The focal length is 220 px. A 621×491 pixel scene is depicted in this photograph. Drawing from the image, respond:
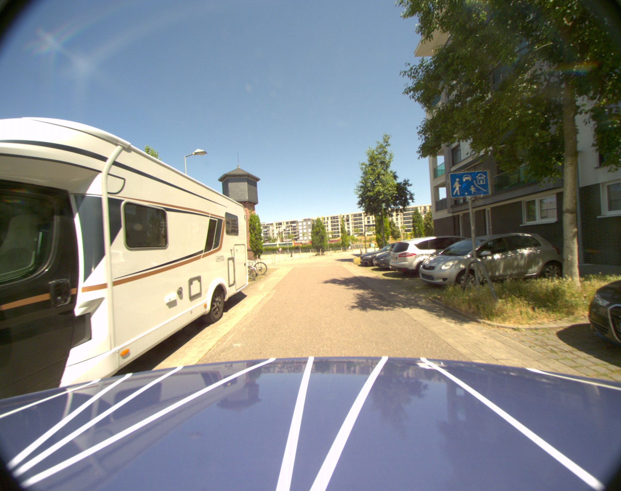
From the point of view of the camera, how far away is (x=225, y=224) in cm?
535

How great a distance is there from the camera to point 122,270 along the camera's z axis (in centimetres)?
237

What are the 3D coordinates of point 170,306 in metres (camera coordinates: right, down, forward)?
(-2.01, 0.84, 3.11)

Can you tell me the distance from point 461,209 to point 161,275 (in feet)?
56.5

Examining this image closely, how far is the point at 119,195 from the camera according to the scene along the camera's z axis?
235cm

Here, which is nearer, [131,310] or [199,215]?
[131,310]

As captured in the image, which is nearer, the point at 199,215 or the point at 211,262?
the point at 199,215

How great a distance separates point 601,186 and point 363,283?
9.28 m

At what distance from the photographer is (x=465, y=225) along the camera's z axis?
1538 centimetres

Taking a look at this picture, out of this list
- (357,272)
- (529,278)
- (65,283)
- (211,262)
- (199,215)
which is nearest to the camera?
(65,283)

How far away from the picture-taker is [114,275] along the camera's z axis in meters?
2.26

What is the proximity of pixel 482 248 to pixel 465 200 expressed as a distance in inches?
79.4

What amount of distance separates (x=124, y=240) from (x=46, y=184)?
2.63ft

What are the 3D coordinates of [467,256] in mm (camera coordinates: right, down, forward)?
(5395, 313, 7567)

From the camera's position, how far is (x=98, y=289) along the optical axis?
6.86 ft

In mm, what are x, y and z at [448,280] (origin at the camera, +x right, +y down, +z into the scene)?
(3848, 912, 6127)

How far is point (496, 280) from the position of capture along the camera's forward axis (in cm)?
603

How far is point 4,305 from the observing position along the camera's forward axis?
1540mm

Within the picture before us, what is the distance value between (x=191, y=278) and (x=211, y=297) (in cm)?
98

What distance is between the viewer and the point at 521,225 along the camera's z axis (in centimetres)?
1115

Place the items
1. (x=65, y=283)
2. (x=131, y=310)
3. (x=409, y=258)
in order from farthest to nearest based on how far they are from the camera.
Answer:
(x=409, y=258)
(x=131, y=310)
(x=65, y=283)

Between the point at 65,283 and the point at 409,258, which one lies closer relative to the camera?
the point at 65,283

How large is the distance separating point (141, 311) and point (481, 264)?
25.1 ft
